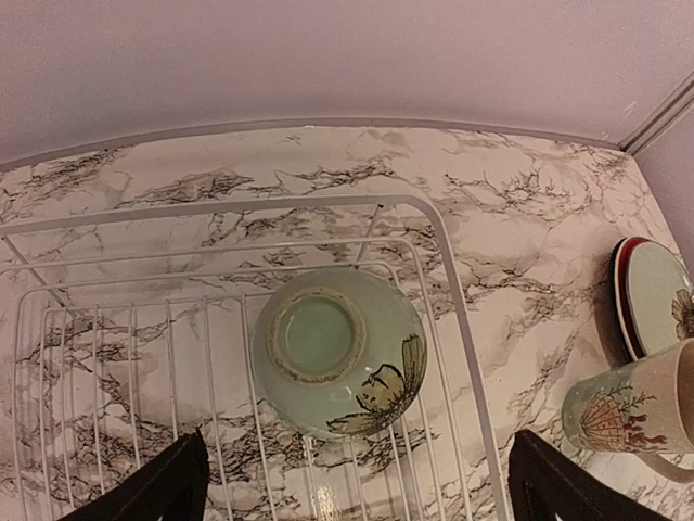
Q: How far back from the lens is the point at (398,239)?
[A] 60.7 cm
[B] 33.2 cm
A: B
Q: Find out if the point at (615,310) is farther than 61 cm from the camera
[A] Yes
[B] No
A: B
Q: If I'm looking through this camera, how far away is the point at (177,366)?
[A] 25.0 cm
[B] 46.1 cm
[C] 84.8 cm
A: A
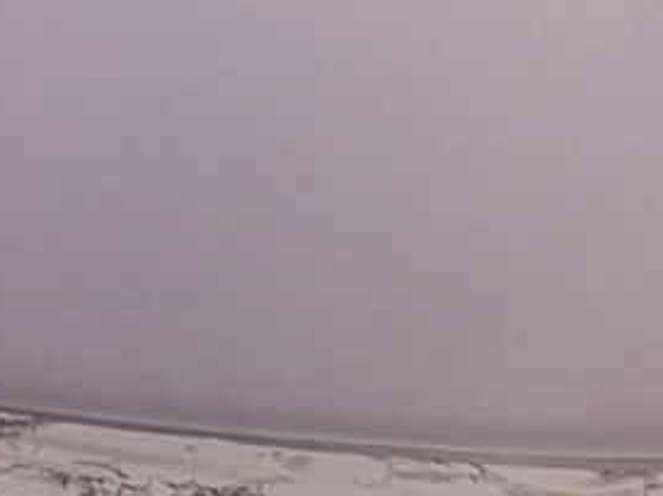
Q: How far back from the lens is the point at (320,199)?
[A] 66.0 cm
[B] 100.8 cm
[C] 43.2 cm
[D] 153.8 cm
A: A
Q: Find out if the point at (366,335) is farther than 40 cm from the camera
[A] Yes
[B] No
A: A
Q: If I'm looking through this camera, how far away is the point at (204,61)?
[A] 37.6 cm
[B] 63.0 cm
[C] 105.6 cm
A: B
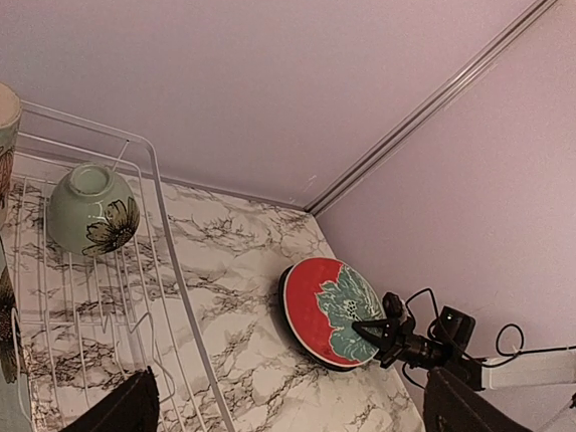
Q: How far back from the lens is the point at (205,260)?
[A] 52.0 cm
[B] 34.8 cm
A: A
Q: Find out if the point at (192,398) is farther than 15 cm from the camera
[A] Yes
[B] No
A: A
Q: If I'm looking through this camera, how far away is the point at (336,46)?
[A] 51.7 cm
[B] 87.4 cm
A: A
